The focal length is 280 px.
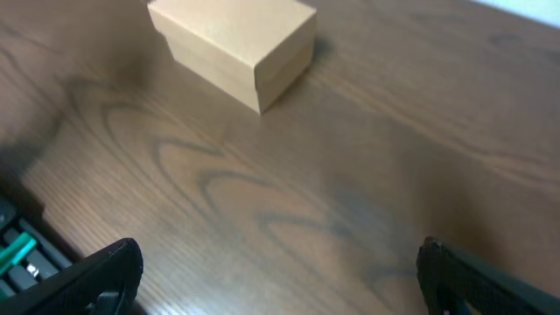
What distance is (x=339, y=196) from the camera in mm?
365

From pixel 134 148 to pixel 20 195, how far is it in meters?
0.154

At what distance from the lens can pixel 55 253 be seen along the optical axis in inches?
12.73

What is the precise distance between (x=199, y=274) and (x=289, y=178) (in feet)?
0.521

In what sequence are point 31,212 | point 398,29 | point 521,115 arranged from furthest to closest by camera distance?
point 398,29, point 521,115, point 31,212

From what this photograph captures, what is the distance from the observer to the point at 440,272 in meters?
0.082

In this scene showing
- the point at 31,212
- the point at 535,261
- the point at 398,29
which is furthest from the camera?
the point at 398,29

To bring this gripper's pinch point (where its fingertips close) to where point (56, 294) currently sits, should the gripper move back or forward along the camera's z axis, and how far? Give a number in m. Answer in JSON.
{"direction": "back", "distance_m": 0.034}

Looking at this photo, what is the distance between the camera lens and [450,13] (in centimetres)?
52.0

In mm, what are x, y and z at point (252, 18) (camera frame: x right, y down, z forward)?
(-33, -179, 369)

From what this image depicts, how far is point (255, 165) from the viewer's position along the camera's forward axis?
0.387 metres

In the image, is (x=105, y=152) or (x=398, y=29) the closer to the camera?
(x=105, y=152)

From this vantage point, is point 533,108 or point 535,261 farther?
point 533,108

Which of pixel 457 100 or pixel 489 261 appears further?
pixel 457 100

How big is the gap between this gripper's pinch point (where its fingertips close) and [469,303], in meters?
0.054

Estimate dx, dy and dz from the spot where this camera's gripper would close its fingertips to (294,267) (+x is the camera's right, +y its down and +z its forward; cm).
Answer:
(2.0, 9.3, 23.2)

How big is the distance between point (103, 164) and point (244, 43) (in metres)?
0.256

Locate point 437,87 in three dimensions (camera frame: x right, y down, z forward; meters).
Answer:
(0.251, -0.107, 0.442)

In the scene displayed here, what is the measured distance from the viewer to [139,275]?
9.7 centimetres

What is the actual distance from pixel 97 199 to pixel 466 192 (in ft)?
1.578

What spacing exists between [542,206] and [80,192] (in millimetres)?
595

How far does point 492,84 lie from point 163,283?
550 millimetres

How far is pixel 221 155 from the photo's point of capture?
0.395 m

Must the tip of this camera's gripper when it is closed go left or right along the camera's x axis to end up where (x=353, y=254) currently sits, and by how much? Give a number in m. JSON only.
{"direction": "right", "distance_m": 0.090}

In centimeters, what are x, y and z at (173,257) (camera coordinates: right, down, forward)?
(-12.3, 12.0, 33.4)

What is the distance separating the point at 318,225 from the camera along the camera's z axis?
0.348m

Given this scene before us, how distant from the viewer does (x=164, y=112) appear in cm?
43.1
